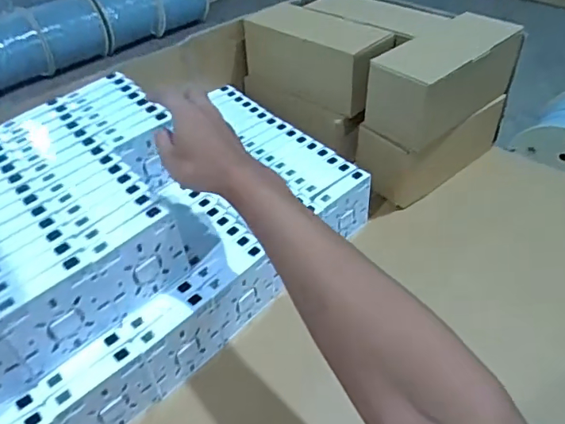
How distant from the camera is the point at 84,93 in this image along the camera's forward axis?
2.111 ft

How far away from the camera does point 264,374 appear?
21.83 inches

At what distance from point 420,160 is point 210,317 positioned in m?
0.363

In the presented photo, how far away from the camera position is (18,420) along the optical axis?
41.3 centimetres

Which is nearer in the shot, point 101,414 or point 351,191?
point 101,414

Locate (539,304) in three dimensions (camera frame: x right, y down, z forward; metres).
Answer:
(0.312, 0.112, 0.606)

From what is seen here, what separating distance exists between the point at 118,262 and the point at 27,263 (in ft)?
0.248

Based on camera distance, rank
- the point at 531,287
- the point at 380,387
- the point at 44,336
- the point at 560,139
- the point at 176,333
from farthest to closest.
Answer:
the point at 560,139 → the point at 531,287 → the point at 176,333 → the point at 44,336 → the point at 380,387

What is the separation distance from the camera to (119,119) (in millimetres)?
597

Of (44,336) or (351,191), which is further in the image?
(351,191)

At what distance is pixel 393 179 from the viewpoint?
0.697 metres

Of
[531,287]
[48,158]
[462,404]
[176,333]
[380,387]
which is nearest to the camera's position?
[462,404]

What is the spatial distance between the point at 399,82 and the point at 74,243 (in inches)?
16.52

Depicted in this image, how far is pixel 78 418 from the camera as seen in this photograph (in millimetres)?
439

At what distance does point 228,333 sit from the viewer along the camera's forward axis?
557mm

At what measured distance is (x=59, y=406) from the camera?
1.392 ft

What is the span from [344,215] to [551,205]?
0.269 metres

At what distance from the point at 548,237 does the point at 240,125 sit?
44.3 cm

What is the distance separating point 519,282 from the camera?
0.628 metres

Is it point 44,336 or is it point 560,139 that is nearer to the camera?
point 44,336

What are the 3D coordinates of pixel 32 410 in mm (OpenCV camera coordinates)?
(-214, 169, 420)

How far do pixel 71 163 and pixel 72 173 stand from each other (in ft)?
0.054

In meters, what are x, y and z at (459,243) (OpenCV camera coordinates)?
(0.240, 0.043, 0.675)
